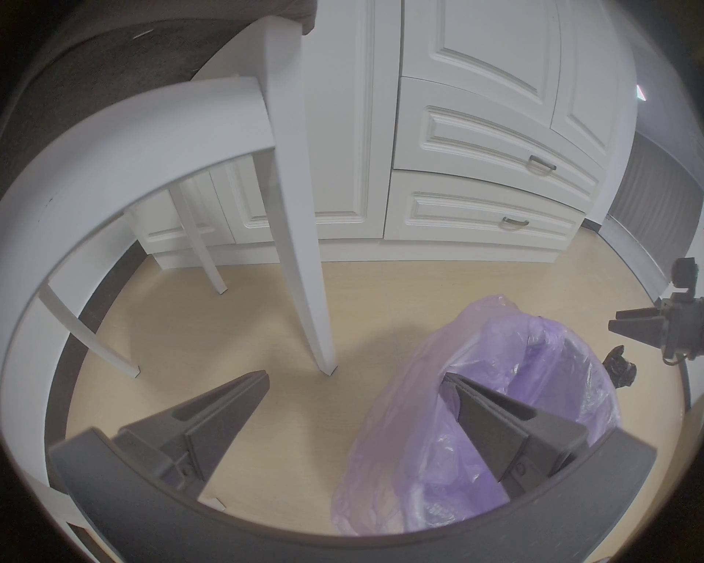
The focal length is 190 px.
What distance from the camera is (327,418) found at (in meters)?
0.276

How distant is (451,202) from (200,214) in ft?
2.093

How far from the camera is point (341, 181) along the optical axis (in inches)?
14.83

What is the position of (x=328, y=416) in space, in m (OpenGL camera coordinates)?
(-0.038, -0.226, -0.278)

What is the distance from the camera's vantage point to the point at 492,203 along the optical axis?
407 millimetres

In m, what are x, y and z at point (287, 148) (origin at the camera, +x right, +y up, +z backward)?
(-0.034, 0.071, -0.085)

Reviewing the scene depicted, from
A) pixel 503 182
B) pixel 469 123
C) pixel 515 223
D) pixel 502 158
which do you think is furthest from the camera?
pixel 515 223

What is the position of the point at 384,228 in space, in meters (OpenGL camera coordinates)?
(0.083, 0.136, -0.470)

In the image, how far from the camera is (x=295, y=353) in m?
0.358

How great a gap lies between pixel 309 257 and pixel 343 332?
0.282 m

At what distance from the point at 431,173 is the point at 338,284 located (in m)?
0.345

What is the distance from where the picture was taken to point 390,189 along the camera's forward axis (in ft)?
1.283

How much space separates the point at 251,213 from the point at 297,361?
0.356 meters

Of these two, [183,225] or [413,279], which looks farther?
[413,279]

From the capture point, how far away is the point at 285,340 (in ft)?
1.236

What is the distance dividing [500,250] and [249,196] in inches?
29.53

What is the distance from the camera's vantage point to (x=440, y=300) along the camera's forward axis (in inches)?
17.88

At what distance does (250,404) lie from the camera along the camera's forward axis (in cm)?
7.4

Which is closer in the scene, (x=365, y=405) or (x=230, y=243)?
(x=365, y=405)

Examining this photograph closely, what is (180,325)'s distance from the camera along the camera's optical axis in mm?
384

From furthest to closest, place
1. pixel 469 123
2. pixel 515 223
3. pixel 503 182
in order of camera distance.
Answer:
pixel 515 223, pixel 503 182, pixel 469 123

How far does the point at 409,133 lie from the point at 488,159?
199 mm

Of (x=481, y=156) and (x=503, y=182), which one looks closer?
(x=481, y=156)
